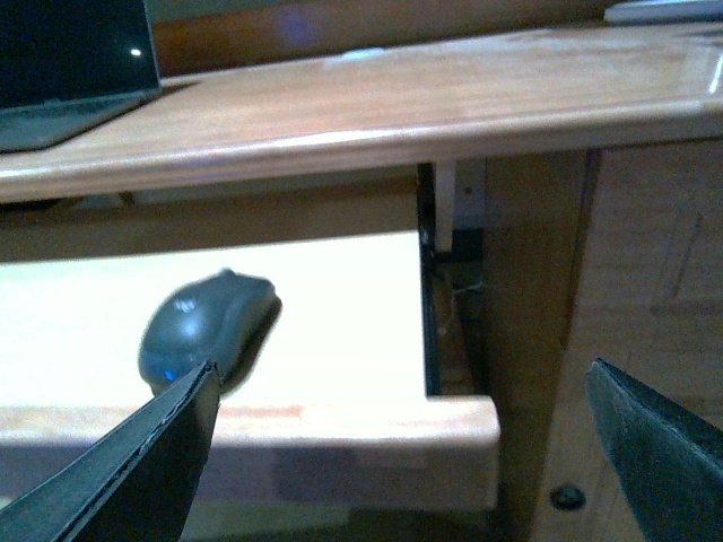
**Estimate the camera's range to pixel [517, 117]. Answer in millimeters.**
around 301 mm

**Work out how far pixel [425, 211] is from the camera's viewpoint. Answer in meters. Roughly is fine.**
around 0.37 m

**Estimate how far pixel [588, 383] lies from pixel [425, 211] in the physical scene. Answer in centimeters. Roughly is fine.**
around 28 cm

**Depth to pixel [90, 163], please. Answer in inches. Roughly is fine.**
around 13 in

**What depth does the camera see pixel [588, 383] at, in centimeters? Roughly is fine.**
around 10 cm

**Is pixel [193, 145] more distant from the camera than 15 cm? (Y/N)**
Y

